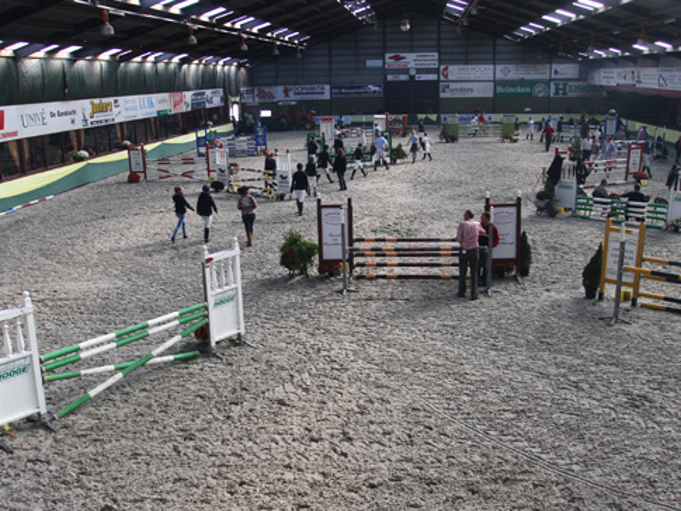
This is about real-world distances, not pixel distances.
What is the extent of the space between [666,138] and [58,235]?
33.7 m

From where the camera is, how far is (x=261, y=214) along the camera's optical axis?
2085 cm

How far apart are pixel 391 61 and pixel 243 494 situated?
2017 inches

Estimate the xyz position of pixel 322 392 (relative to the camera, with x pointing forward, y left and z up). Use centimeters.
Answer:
(882, 25, -188)

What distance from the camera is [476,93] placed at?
2124 inches

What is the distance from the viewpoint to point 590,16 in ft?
95.5

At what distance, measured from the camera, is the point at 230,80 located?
168 ft

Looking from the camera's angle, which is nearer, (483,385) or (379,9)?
(483,385)

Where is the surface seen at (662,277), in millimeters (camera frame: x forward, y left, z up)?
(10602, -5436, -368)

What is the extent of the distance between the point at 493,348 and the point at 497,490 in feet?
12.3

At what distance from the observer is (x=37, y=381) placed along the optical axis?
8.07 meters

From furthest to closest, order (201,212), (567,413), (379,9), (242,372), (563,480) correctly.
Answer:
(379,9), (201,212), (242,372), (567,413), (563,480)

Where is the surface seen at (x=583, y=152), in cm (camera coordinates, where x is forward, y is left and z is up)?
(2943, -1133, 481)

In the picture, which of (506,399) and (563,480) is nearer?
(563,480)

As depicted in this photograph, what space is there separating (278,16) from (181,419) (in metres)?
30.7

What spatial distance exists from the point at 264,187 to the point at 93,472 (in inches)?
707

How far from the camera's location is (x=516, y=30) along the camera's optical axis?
149 ft

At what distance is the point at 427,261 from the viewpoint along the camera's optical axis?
14630mm

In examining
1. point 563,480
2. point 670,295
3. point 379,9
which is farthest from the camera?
point 379,9

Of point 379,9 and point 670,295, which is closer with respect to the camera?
point 670,295

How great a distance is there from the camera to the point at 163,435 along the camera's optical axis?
7.84 m

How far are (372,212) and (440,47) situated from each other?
37.4 meters

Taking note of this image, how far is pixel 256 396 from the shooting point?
877cm
